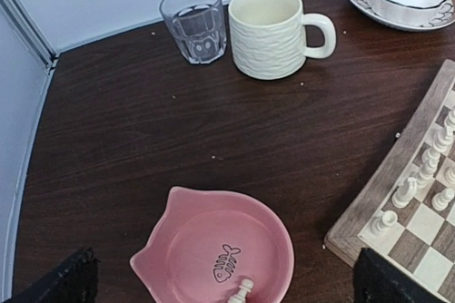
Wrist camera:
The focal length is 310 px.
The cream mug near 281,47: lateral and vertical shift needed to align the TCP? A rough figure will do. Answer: 6 centimetres to the right and 1 centimetre up in the gripper frame.
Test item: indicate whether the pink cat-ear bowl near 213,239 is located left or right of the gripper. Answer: Confirmed: left.
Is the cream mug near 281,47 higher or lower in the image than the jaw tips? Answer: In the image, the cream mug near 281,47 appears higher than the jaw tips.
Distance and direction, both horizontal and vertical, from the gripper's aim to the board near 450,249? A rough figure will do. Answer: 20 centimetres to the right and 11 centimetres down to line up with the board near 450,249.
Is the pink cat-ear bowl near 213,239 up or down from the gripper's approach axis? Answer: In the gripper's frame, pointing straight at the pink cat-ear bowl near 213,239 requires the gripper to move down.
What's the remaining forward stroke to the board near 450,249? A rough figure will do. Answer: 7 centimetres along the approach axis.
